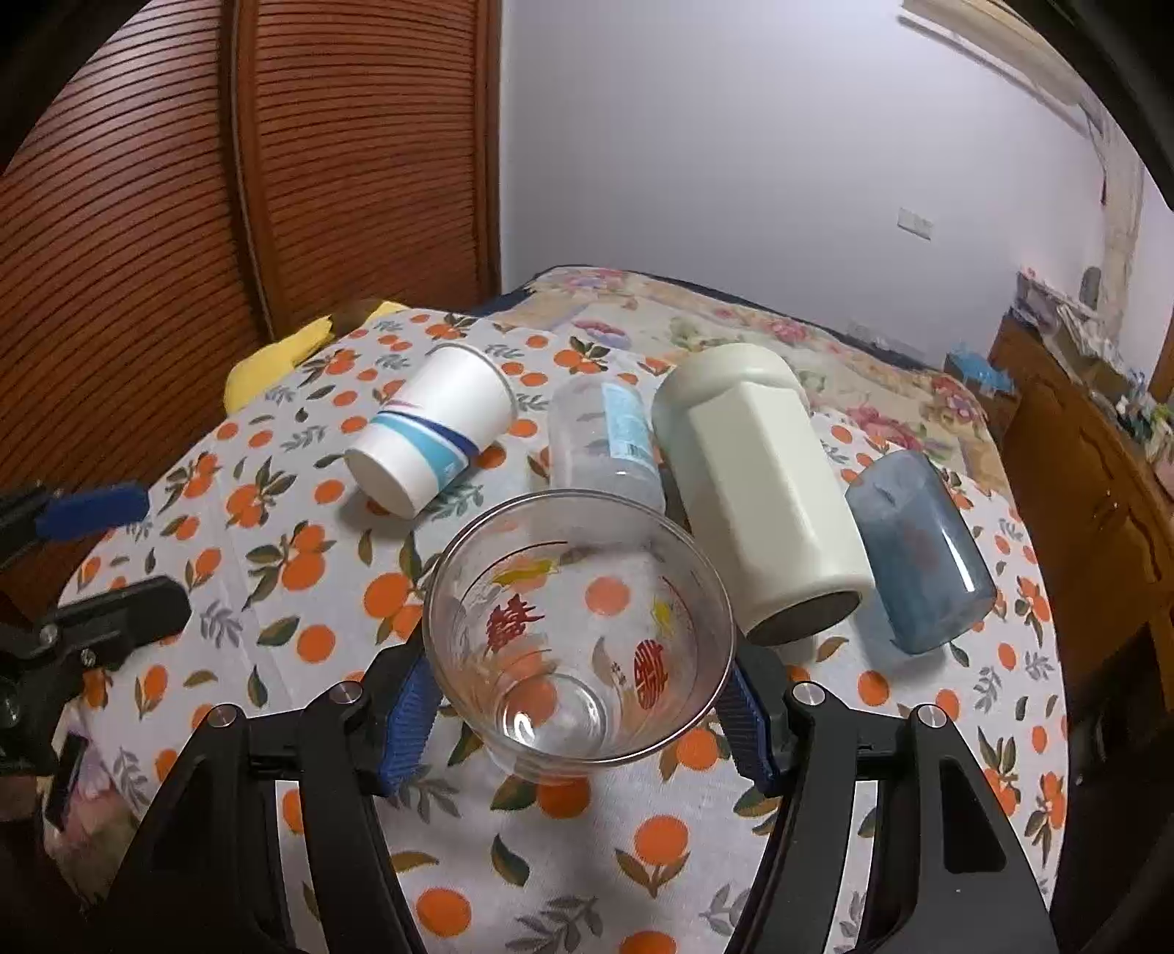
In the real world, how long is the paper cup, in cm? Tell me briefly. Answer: Around 9.8 centimeters long.
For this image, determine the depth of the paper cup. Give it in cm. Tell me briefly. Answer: 22.8 centimeters, roughly.
